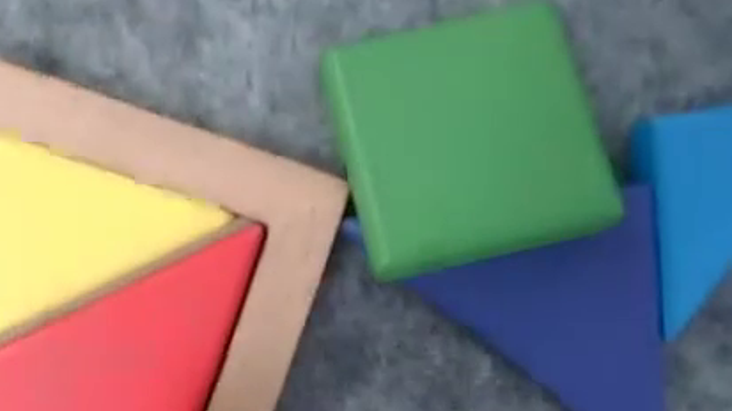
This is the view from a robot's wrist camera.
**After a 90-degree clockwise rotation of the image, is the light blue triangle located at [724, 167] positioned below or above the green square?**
below

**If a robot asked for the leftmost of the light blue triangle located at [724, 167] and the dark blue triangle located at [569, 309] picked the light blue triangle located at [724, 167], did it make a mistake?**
yes

